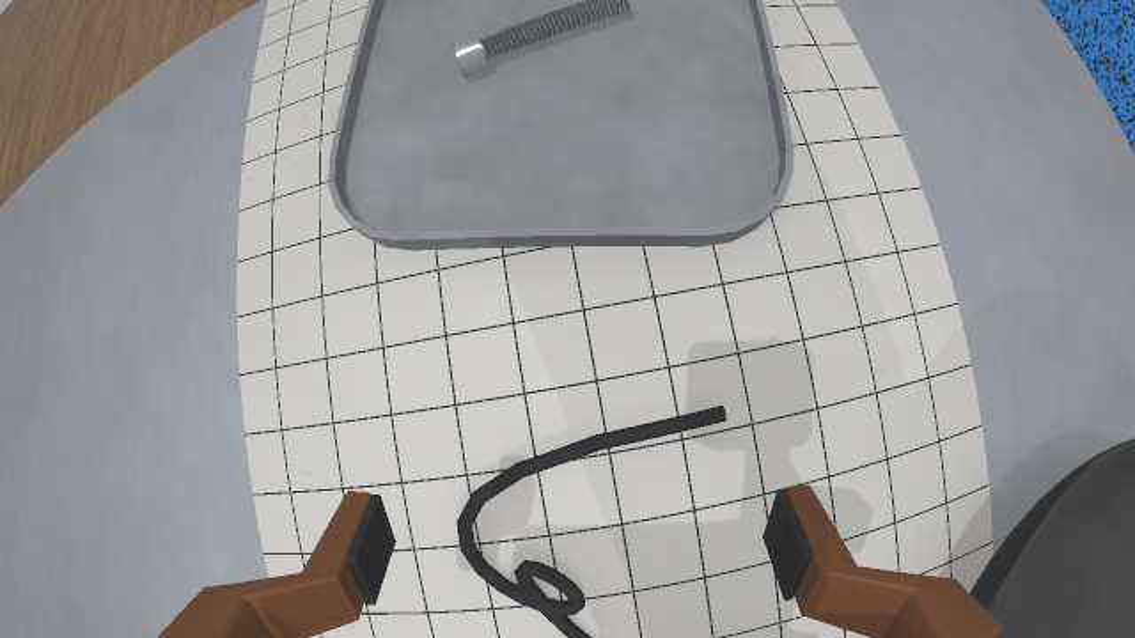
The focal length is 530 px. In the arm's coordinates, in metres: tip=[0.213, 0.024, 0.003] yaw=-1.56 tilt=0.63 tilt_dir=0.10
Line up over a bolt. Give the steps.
Bolt: pixel (531, 32)
Where the gripper would land if lowered straight down: (593, 477)
Gap right in the image ≈ -0.022 m
Gap up in the image ≈ 0.183 m
Image right, in the arm's axes = (cos(yaw), sin(yaw)) = (cos(-1.56), sin(-1.56)) = (0.011, -1.000)
Image up, in the arm's axes = (-sin(yaw), cos(yaw)) = (1.000, 0.011)
Move = gap right × image right + gap up × image up = -0.022 × (0.011, -1.000) + 0.183 × (1.000, 0.011) = (0.183, 0.024) m
New position = tip + move = (0.213, 0.024) + (0.183, 0.024) = (0.396, 0.048) m
Distance to move = √(0.183² + 0.024²) = 0.185 m
Already lined up (within 0.02 m)? 0.185 ≥ 0.02, so no
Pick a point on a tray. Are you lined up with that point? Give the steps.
Tray: pixel (563, 128)
Where the gripper would land if lowered straight down: (593, 477)
Gap right in the image ≈ -0.009 m
Gap up in the image ≈ 0.139 m
Image right, in the arm's axes = (cos(yaw), sin(yaw)) = (cos(-1.56), sin(-1.56)) = (0.011, -1.000)
Image up, in the arm's axes = (-sin(yaw), cos(yaw)) = (1.000, 0.011)
Move = gap right × image right + gap up × image up = -0.009 × (0.011, -1.000) + 0.139 × (1.000, 0.011) = (0.139, 0.011) m
New position = tip + move = (0.213, 0.024) + (0.139, 0.011) = (0.352, 0.035) m
Distance to move = √(0.139² + 0.011²) = 0.139 m
Lined up (within 0.02 m)? 0.139 ≥ 0.02, so no
